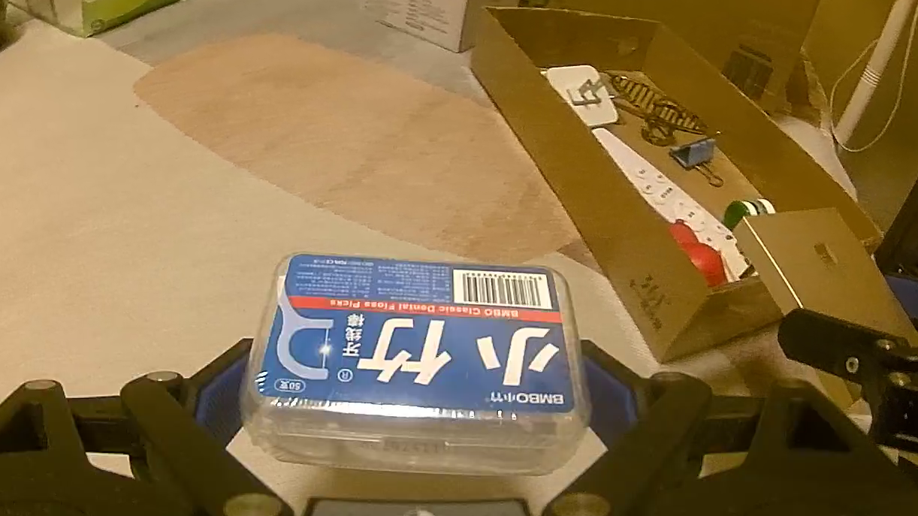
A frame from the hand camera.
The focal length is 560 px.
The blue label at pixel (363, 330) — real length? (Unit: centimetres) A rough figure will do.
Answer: 7 centimeters
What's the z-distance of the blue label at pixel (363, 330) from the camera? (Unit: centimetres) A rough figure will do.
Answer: 13 centimeters
